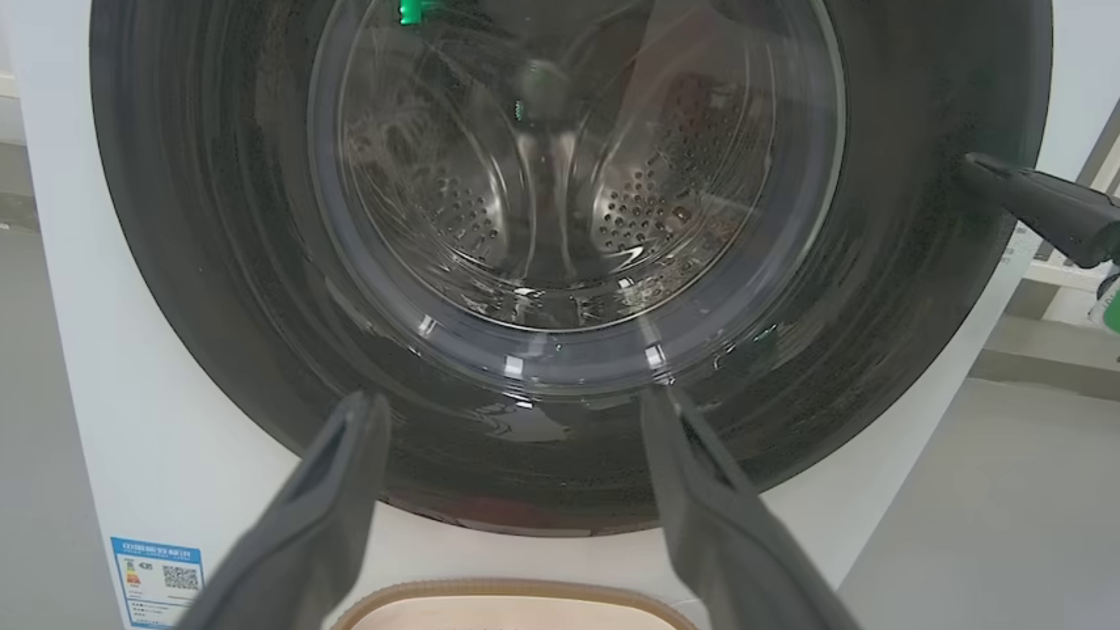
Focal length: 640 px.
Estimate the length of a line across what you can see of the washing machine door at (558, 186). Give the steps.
Actual size ~ 44.5 cm
Edge pixels: (109, 186), (966, 186)
Size in the image = 966 - 109 = 857 px
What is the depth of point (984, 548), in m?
0.871
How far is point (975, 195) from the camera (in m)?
0.332
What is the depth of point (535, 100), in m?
0.368
